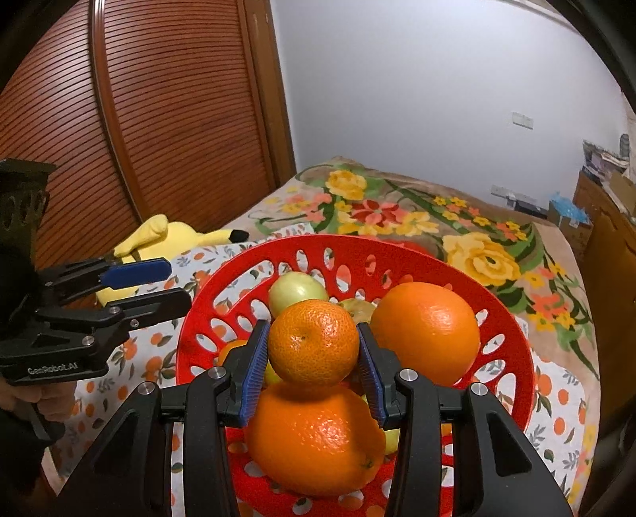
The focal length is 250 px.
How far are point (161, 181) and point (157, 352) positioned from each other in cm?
71.3

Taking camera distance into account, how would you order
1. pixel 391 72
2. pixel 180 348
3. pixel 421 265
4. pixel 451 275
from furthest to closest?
1. pixel 391 72
2. pixel 421 265
3. pixel 451 275
4. pixel 180 348

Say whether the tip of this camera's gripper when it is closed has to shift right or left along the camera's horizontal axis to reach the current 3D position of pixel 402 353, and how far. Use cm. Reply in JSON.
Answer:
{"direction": "right", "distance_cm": 5.5}

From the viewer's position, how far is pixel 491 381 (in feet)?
0.397

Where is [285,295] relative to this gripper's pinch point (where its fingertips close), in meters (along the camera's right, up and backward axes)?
(-0.023, 0.010, -0.068)

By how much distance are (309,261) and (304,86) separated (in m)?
2.121

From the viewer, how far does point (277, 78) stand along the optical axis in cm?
166.9

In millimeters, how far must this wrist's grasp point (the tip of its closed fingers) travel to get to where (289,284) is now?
75

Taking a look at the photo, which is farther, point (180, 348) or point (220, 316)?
point (220, 316)

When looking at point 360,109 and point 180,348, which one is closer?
point 180,348

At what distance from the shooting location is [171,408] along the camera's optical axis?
0.061 meters

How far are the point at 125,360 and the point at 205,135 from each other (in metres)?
0.891

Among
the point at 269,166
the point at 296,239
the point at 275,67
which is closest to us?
the point at 296,239

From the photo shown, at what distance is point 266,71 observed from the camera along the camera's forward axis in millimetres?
1535

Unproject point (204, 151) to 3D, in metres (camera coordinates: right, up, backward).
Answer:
(-0.433, 0.454, -0.853)

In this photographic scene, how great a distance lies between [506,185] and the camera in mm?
1396

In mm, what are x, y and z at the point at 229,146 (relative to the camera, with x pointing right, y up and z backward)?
(-363, 519, -953)

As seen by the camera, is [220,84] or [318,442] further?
[220,84]

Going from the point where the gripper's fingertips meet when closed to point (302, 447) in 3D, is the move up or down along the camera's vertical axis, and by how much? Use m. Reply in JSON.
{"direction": "down", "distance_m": 0.048}

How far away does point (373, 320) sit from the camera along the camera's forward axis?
16.4cm

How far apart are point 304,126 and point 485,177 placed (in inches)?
63.83

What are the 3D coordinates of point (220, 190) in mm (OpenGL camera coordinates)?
(-401, 319, -987)

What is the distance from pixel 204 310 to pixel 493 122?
199.9 centimetres

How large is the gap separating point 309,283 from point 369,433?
4.99 inches

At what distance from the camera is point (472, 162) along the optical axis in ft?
4.791

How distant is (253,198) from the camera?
3.875ft

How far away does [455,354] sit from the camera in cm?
12.1
